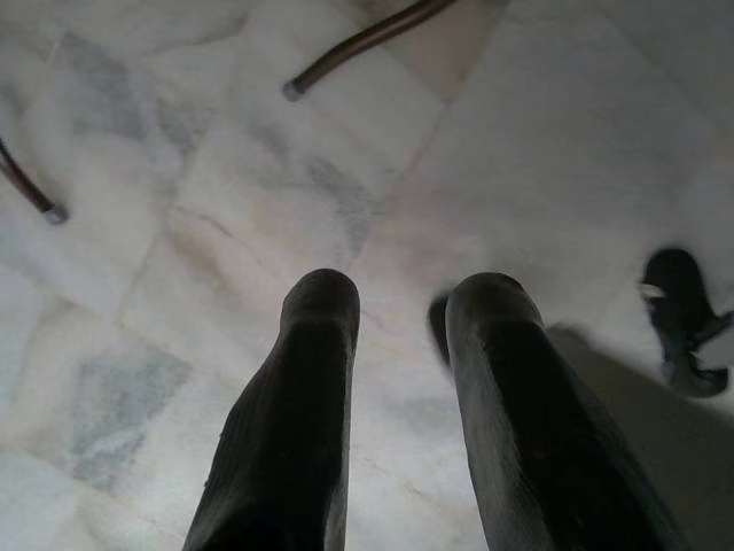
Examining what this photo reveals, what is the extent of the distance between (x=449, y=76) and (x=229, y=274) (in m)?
0.397

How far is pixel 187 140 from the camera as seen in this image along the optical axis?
0.663m

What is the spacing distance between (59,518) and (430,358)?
0.604 meters

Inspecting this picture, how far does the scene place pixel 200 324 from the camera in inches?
25.81

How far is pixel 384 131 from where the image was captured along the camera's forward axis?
24.64 inches

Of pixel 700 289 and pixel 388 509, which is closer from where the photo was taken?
pixel 700 289

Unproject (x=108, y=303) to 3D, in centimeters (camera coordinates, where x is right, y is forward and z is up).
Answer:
(-37.7, 67.1, -4.3)

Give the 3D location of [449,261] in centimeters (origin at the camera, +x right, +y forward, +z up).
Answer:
(10.3, 61.5, 1.7)

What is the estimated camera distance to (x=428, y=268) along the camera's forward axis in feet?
2.027

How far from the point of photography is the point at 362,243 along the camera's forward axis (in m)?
0.626

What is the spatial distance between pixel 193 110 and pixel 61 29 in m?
0.245

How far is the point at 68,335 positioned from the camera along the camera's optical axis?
0.680 metres

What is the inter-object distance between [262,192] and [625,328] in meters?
0.514

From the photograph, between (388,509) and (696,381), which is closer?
(696,381)

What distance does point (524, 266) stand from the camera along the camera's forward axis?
1.986 ft

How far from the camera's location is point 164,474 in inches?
26.58

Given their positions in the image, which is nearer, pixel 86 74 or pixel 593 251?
pixel 593 251

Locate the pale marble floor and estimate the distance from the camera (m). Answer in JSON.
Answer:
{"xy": [172, 231], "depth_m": 0.655}
